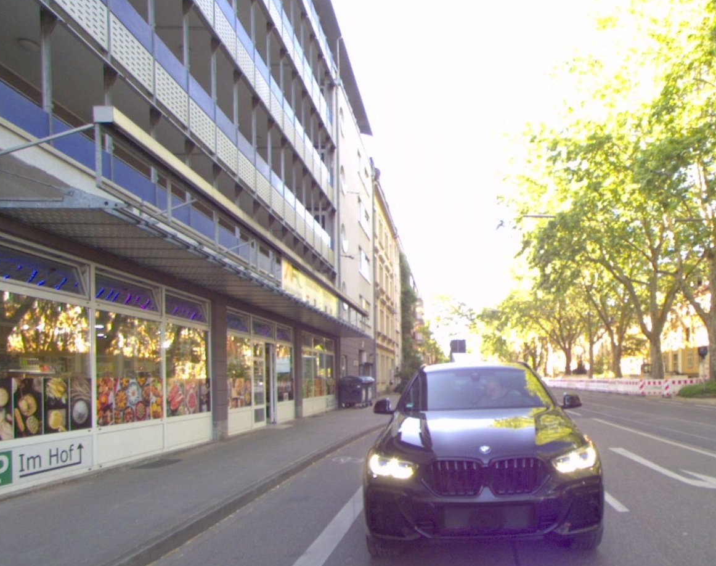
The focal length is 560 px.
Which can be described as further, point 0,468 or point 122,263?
point 122,263

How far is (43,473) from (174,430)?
3.30 m

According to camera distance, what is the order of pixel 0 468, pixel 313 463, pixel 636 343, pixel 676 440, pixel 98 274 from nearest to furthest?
1. pixel 0 468
2. pixel 98 274
3. pixel 313 463
4. pixel 676 440
5. pixel 636 343

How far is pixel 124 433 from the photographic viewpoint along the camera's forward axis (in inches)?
370

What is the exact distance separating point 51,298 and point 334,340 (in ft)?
50.6

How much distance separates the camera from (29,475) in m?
7.44

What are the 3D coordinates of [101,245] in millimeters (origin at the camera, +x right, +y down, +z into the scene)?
(-2976, -374, 7893)

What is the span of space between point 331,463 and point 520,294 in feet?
227

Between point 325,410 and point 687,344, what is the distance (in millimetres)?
53612

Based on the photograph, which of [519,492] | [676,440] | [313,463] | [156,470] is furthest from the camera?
[676,440]

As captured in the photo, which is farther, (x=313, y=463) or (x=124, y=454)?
(x=313, y=463)

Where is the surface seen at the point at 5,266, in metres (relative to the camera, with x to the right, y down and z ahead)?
(-4.36, -0.10, 8.54)

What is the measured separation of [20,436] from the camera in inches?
291

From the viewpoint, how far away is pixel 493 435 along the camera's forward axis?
15.3 ft

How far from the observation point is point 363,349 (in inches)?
1265

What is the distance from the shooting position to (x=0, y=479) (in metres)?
7.03

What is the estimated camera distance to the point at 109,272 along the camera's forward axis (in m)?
9.32

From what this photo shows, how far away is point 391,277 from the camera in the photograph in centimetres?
4897

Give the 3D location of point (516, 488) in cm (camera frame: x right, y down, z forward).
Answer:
(121, 154, 394)

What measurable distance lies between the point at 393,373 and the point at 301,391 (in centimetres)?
2788

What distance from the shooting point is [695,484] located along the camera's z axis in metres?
6.82

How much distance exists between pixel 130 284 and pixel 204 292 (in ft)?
6.56

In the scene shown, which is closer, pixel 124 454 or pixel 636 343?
pixel 124 454
